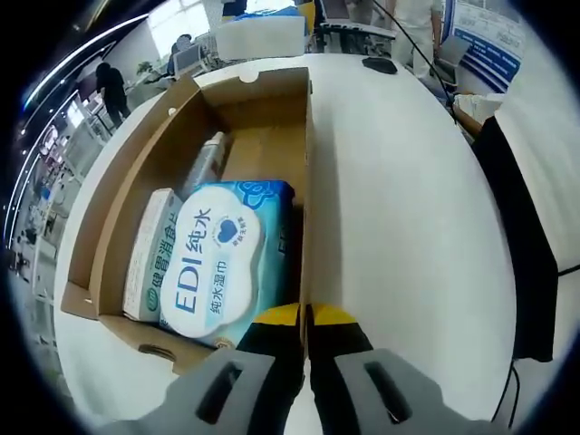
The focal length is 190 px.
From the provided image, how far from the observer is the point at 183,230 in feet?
0.402

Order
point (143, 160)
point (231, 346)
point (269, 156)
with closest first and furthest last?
point (231, 346) < point (143, 160) < point (269, 156)

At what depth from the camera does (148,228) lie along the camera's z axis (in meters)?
0.123

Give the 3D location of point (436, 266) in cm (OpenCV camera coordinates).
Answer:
(13.5, 4.5, 15.3)

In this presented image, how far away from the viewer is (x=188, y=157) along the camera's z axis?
0.630 feet

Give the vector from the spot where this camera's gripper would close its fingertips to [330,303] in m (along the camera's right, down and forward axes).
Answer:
(0.027, 0.019, 0.028)

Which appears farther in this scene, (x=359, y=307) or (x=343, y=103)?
(x=343, y=103)

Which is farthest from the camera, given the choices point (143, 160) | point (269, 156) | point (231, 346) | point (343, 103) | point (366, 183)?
point (343, 103)

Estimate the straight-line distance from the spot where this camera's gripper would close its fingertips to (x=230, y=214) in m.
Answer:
0.072

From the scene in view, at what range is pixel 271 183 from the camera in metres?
0.147

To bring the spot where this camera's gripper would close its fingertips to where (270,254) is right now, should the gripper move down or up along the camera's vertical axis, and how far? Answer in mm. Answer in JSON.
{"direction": "up", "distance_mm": 29}

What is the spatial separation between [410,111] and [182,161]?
0.376 m

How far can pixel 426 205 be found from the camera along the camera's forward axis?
18.4 cm

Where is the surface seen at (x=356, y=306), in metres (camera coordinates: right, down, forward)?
(0.047, 0.073, 0.148)

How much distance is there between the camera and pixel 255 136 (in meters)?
0.251

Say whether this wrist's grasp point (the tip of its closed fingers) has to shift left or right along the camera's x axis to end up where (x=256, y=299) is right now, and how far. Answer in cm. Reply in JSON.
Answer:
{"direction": "left", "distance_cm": 2.4}

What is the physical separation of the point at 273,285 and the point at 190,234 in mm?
69

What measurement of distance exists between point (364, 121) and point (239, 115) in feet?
0.614

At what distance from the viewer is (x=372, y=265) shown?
0.533ft

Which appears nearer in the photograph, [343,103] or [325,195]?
[325,195]

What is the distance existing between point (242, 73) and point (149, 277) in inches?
22.65

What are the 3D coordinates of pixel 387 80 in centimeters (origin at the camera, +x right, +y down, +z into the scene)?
(20.9, -34.2, 33.6)

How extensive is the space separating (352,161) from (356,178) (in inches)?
1.02

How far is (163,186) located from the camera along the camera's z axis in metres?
0.156

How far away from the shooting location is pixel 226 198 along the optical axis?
0.132 metres

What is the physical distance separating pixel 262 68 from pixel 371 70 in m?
0.311

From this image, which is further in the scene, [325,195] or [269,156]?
[269,156]
